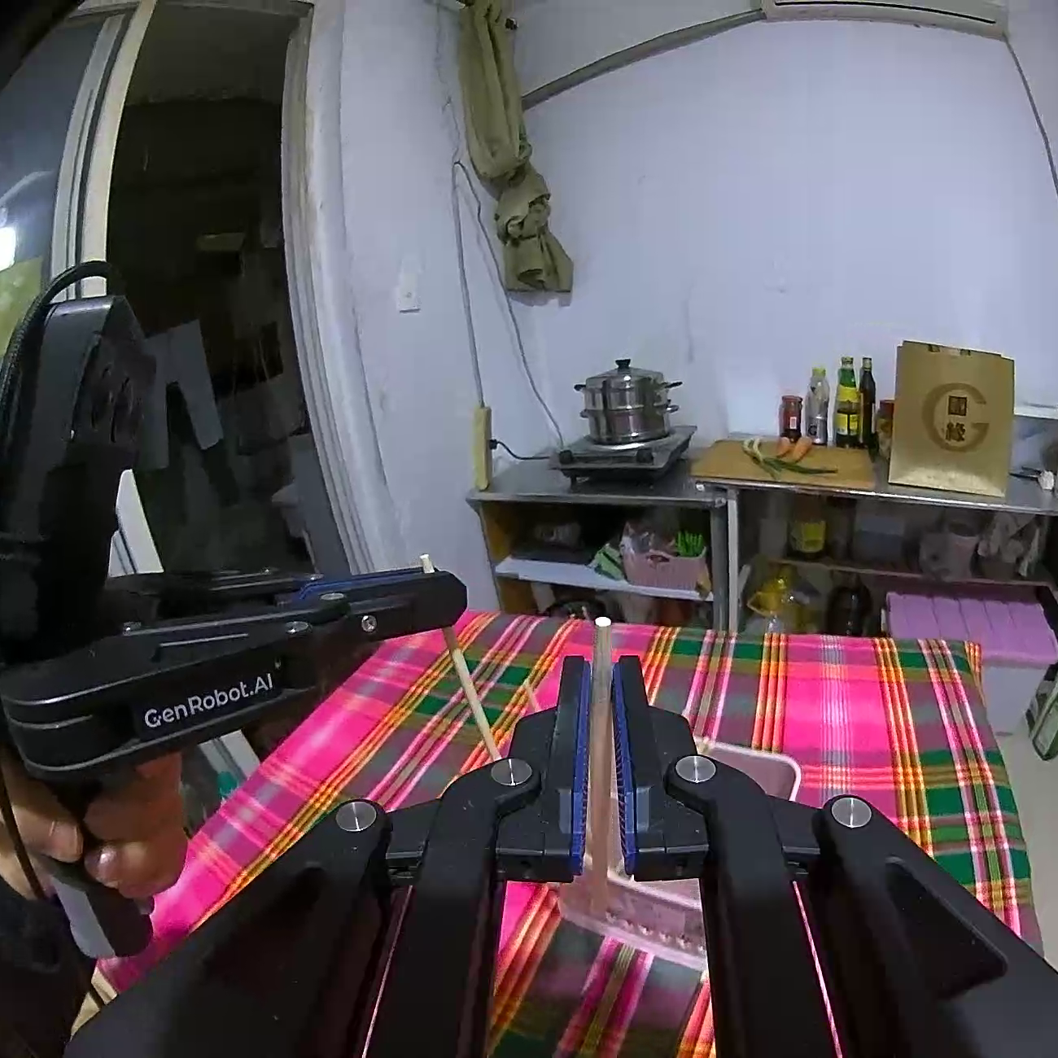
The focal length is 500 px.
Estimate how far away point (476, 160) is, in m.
1.177
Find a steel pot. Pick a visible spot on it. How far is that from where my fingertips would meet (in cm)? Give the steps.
Where the fingertips would meet: pixel (600, 684), depth ≈ 12.9 cm
Steel pot: pixel (628, 405), depth ≈ 129.9 cm
Ahead = object depth - fingertip depth = 129.9 - 12.9 = 117.0 cm
Right of the fingertips ≈ 8.6 cm
Down from the fingertips ≈ -41.1 cm
Straight-line distance = √(ahead² + right² + down²) = √(117.0² + 8.6² + (-41.1)²) = 124.3 cm
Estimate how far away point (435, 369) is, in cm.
125.0
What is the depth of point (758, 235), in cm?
122.5
